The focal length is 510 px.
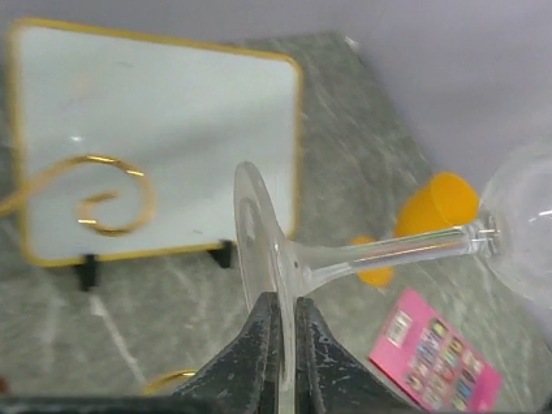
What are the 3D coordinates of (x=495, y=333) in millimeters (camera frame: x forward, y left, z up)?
(751, -334, -193)

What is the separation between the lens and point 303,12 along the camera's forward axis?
796 millimetres

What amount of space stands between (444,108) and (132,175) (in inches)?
23.07

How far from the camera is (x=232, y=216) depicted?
1.861ft

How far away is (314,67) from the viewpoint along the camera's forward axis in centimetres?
84.0

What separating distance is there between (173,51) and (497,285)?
2.023 feet

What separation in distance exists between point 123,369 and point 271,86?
13.15 inches

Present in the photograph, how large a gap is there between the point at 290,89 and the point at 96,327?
0.330 m

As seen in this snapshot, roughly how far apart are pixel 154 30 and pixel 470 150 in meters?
0.537

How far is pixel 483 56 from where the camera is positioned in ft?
2.626

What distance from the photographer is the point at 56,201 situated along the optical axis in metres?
0.460

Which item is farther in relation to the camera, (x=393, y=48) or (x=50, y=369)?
(x=393, y=48)

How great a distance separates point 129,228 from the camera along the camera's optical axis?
49.8cm

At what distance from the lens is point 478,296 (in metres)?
0.773

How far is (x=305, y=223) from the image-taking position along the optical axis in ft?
2.199

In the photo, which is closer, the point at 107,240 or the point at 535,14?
the point at 107,240

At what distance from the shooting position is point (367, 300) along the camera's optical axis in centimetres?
65.9

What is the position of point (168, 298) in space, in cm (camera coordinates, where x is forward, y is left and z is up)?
(53.0, 11.1, -9.6)

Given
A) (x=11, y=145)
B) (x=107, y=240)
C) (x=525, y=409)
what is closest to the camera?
(x=107, y=240)

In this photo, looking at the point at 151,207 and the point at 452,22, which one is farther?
the point at 452,22

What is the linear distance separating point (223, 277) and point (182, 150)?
5.85 inches

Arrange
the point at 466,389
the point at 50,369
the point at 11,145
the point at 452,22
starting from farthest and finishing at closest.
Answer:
the point at 452,22 > the point at 466,389 > the point at 11,145 > the point at 50,369

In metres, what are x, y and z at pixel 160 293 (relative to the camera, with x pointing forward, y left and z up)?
(0.528, 0.119, -0.090)
